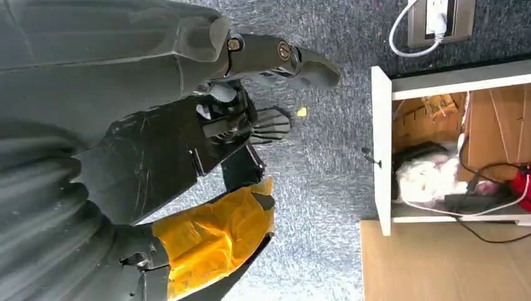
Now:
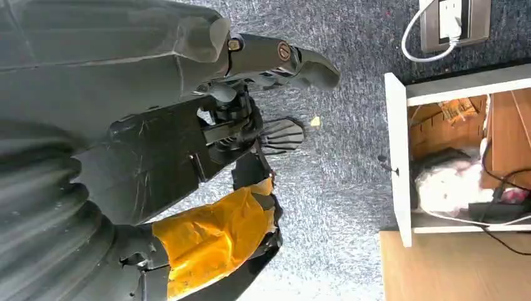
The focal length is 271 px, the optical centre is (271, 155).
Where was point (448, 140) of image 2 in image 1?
[428, 134]
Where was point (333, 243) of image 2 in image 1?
[315, 232]
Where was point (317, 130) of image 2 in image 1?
[303, 120]
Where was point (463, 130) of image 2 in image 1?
[443, 125]
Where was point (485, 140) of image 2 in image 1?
[463, 135]
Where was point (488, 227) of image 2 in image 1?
[461, 218]
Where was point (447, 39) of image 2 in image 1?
[432, 35]
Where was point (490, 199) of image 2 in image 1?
[464, 191]
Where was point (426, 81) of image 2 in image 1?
[411, 76]
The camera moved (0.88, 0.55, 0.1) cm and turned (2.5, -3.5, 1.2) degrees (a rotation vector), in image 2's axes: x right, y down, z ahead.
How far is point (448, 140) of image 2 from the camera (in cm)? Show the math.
Match in image 1: (428, 134)
Lens distortion: small
Corrected for the turn = (428, 134) rotated by (-2.5, 3.5, -1.2) degrees = (450, 142)
Shift in x = 450 − 448 = 2 px, too small to triangulate
Estimated depth ≈ 77.9 cm
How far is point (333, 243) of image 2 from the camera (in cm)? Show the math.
Match in image 1: (315, 232)
Lens distortion: small
Corrected for the turn = (315, 232) rotated by (-2.5, 3.5, -1.2) degrees = (335, 245)
Shift in x = 335 − 333 = 2 px, too small to triangulate
Estimated depth ≈ 110.7 cm
